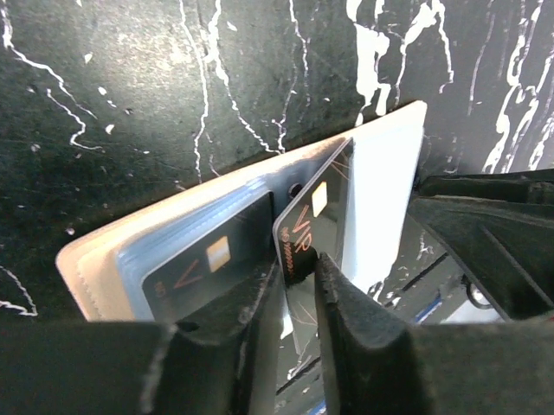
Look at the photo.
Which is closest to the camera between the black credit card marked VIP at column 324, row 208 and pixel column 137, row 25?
pixel column 137, row 25
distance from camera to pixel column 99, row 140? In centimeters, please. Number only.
9.4
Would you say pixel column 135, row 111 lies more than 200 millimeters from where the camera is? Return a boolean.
False
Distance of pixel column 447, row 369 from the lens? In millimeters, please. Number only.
30
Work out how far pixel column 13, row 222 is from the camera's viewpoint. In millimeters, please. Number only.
91
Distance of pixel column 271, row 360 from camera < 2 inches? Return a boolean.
False
